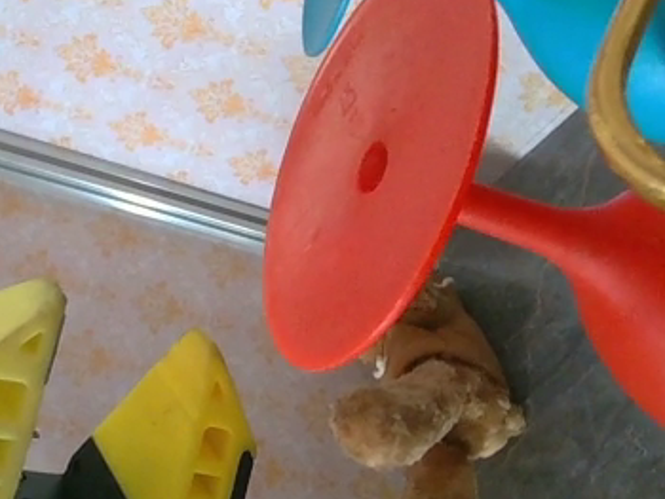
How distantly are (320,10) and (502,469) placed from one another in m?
0.48

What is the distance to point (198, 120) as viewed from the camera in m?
0.71

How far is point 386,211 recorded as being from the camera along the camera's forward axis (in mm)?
124

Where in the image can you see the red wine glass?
(384,156)

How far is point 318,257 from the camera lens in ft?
0.47

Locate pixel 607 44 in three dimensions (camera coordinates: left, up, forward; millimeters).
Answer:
(-31, 24, 92)

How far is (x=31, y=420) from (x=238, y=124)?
57.0 centimetres

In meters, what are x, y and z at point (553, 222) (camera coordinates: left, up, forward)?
(-0.043, 0.005, 0.152)

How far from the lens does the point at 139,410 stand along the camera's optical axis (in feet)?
0.71

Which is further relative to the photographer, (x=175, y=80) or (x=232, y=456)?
(x=175, y=80)

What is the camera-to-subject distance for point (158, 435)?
20.9 cm

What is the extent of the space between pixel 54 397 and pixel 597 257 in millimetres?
593

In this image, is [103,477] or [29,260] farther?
[29,260]

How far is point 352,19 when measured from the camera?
153 mm

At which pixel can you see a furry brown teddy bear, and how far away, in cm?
(432, 418), 53.4 cm

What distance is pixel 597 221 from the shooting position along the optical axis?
15.5 centimetres

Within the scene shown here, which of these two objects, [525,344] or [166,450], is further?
[525,344]

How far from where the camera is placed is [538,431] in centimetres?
59.7

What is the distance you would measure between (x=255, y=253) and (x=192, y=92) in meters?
0.21
